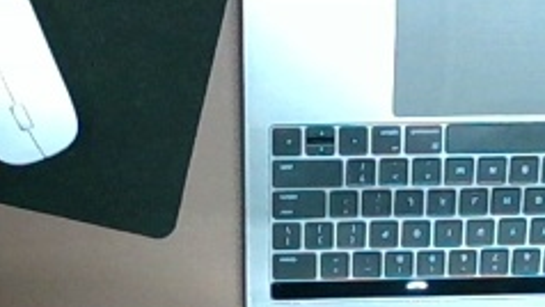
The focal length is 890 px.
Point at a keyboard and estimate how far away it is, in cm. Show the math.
Pixel: (461, 207)
Endpoints: (507, 121), (509, 290)
Size in pixels = √((509 - 507)² + (290 - 121)²) = 169 px
True size ≈ 10.0 cm
Distance from the camera = focal length × true size / size in pixels = 890 × 10.0 / 169 = 52.7 cm
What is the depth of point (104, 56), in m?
0.492
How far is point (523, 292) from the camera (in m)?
0.524
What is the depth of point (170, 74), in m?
0.496
